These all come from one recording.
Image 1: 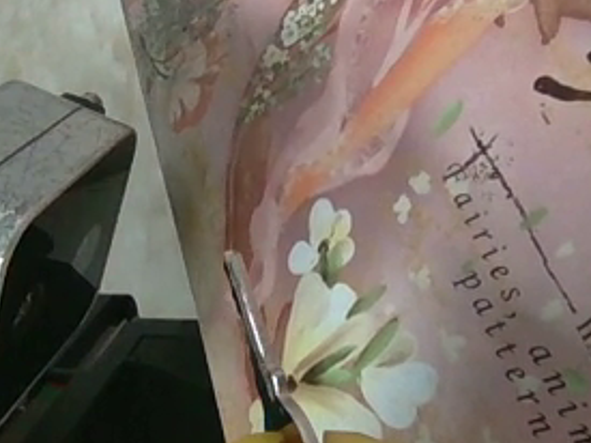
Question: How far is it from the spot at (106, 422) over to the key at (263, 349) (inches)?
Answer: Roughly 2.2 inches

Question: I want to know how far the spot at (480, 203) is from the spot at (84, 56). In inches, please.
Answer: Roughly 13.2 inches

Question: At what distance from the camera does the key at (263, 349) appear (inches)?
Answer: Roughly 4.9 inches

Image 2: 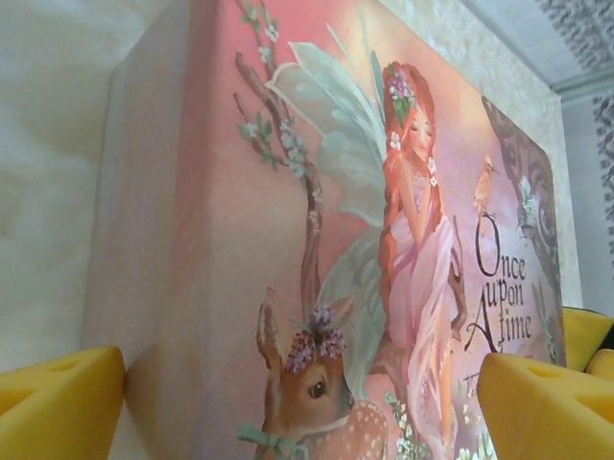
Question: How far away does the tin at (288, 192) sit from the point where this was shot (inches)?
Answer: Roughly 3.3 inches

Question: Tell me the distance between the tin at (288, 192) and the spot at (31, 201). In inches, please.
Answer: Roughly 3.7 inches

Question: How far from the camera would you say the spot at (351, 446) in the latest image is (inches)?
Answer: Roughly 3.5 inches

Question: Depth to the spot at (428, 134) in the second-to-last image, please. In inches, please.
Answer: Roughly 4.2 inches

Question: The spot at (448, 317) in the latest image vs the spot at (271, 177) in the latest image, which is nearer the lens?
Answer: The spot at (271, 177) in the latest image

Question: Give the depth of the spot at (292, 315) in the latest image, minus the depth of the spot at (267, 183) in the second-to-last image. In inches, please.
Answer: -2.0 inches

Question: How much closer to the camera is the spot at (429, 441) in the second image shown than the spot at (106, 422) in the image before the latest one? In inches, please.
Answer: 2.2 inches

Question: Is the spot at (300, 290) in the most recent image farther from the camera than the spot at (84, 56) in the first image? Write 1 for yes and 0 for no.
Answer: 0

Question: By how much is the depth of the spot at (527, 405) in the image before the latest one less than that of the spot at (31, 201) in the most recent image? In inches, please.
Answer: 1.2 inches

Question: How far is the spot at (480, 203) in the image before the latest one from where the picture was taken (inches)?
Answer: Roughly 3.9 inches

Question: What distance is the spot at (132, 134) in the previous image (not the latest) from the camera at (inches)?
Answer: Roughly 5.4 inches

